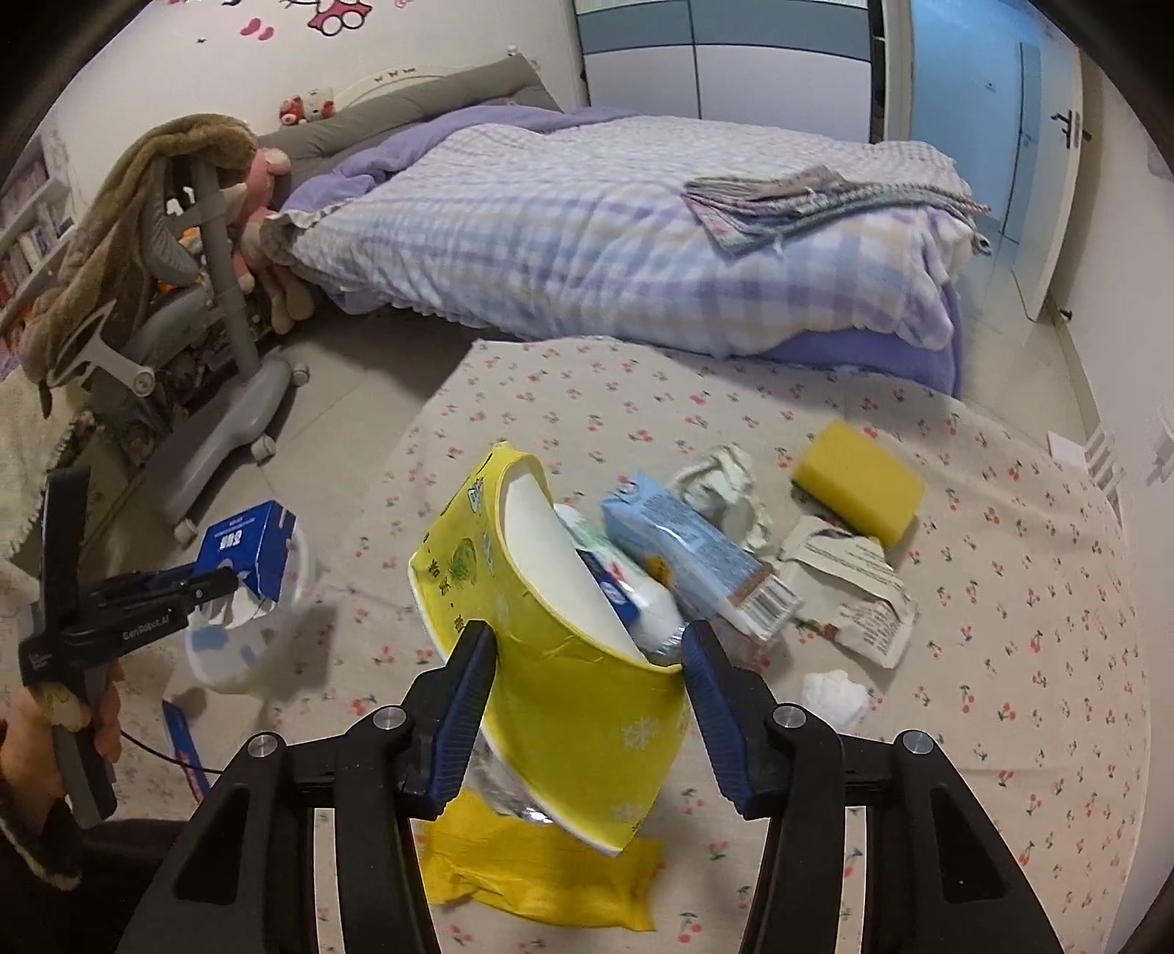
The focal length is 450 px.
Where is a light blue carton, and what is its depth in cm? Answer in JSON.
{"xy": [690, 558], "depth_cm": 22.2}
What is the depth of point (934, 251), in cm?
23.1
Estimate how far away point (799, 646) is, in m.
0.24
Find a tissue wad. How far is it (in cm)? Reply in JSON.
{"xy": [833, 694], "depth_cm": 19.8}
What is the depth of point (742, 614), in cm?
20.3
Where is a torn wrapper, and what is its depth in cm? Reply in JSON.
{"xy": [852, 588], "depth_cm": 23.2}
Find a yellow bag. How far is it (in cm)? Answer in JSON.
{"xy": [529, 859], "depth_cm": 17.3}
